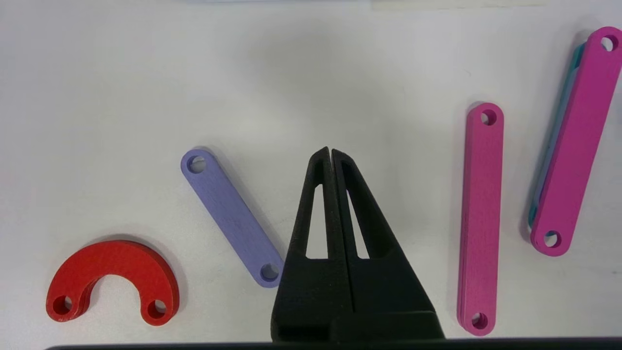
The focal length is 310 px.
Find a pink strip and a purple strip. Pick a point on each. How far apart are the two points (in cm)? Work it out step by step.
Pink strip: at (481, 214), depth ≈ 17.3 cm
Purple strip: at (231, 217), depth ≈ 17.0 cm
Offset across the image ≈ 13.8 cm
Depth offset = 17.3 − 17.0 = 0.3 cm
Total distance = √(offset across the image² + depth offset²) = √(13.8² + 0.3²) = 13.8 cm
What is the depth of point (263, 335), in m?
0.175
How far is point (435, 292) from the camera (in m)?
0.177
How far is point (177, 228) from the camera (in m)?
0.178
